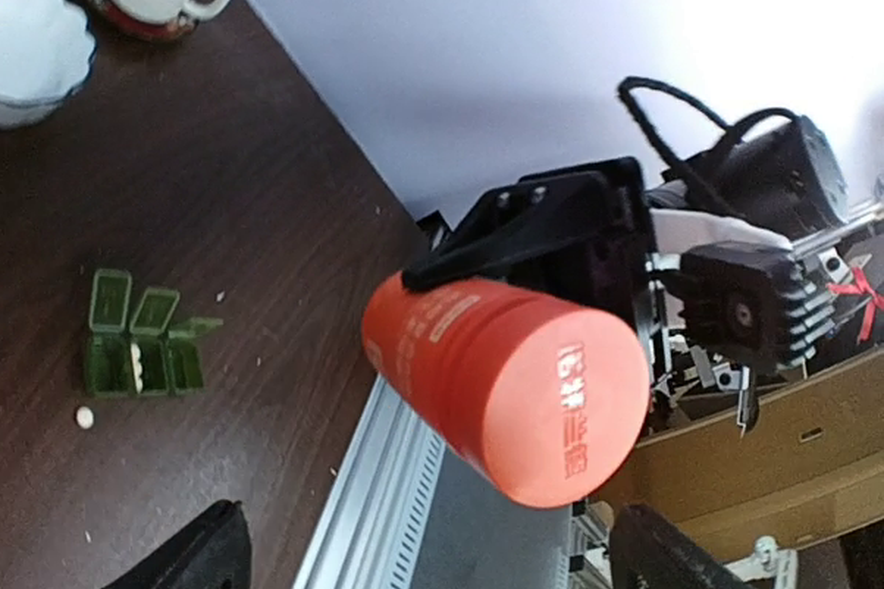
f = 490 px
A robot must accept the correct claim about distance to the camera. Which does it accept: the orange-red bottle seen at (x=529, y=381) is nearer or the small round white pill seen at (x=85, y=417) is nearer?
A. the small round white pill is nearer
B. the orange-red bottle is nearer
B
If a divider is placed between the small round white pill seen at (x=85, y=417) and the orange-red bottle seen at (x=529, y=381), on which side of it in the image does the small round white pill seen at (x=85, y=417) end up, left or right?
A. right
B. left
B
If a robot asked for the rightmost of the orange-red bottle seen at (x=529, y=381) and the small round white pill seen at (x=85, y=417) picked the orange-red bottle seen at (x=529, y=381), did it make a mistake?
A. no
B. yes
A
